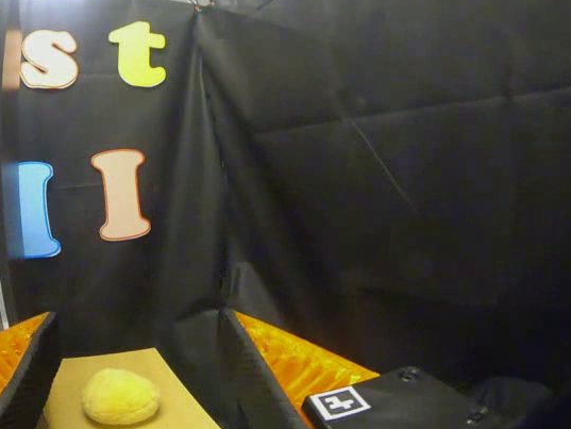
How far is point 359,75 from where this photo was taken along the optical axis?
0.632m

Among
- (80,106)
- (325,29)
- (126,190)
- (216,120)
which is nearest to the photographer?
(325,29)

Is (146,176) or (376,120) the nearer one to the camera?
(376,120)

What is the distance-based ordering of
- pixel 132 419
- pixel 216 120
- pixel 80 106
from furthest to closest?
pixel 216 120 → pixel 80 106 → pixel 132 419

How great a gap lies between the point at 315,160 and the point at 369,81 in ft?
0.784

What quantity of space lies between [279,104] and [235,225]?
46.4 cm

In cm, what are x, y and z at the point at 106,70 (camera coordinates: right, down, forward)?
(-52.7, -51.7, 86.0)

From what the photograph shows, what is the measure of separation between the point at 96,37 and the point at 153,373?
46.36 inches

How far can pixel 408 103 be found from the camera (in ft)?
1.863

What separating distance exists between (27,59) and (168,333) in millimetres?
1126

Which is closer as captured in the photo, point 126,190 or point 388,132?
point 388,132

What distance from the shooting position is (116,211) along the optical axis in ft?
3.010

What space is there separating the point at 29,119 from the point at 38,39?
11.92 inches

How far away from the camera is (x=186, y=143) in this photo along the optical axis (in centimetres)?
107.5

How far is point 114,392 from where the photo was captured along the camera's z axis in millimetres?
536

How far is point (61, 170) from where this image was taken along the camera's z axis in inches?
30.59

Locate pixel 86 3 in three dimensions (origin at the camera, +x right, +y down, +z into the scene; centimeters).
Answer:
(-58.5, -80.8, 77.8)

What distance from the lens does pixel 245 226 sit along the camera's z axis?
104.8cm

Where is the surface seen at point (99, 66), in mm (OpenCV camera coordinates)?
(-545, -529, 840)

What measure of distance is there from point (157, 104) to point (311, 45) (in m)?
0.579

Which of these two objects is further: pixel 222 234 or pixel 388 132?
pixel 222 234

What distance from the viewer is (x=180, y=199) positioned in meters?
1.071

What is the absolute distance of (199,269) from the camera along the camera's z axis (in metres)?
1.086
